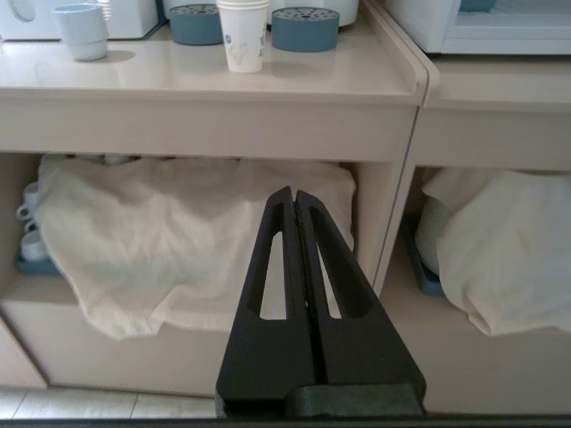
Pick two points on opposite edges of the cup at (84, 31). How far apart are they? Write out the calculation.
Actual span ≈ 7.0 cm
Edges: (61, 37), (106, 26)
Span in pixels = √((106 - 61)² + (37 - 26)²) = 46 px
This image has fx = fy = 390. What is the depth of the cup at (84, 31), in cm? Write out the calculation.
Distance = focal length × actual span / span in pixels = 390 × 7.0 / 46 = 59.3 cm
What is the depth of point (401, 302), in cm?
85.0
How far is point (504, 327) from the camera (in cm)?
78.0
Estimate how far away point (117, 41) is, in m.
0.727
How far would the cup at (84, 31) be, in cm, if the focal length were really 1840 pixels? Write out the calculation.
Distance = focal length × actual span / span in pixels = 1840 × 7.0 / 46 = 280.0 cm
